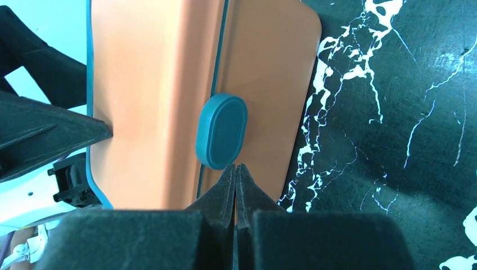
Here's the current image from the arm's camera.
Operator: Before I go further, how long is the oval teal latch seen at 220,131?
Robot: 4.7 centimeters
